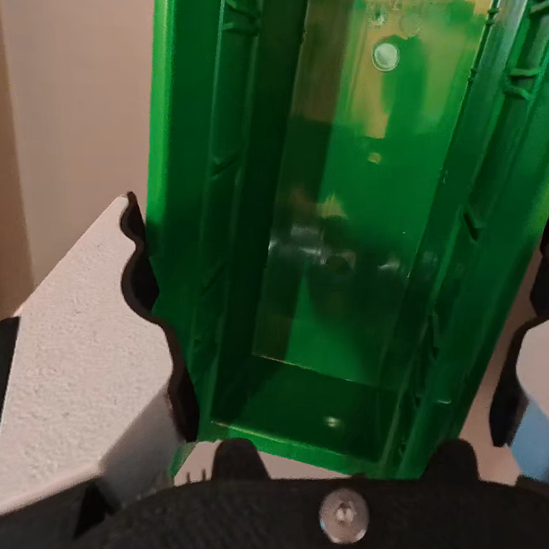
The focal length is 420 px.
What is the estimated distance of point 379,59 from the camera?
6.53 inches

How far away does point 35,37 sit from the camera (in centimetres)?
21.7

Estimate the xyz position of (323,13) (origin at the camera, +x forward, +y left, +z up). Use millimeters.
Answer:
(164, -21, 110)

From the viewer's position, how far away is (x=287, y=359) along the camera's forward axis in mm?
251

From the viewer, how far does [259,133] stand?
0.162 meters

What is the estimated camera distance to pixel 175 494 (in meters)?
0.058

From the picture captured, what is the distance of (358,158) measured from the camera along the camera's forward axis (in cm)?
18.7

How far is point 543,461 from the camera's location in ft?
0.209

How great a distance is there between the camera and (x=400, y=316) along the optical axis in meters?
0.218

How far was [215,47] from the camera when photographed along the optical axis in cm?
11.8

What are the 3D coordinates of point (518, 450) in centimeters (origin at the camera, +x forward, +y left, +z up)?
(7.1, -4.2, -2.9)

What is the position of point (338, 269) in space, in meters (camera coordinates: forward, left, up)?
(0.216, -0.035, 0.004)
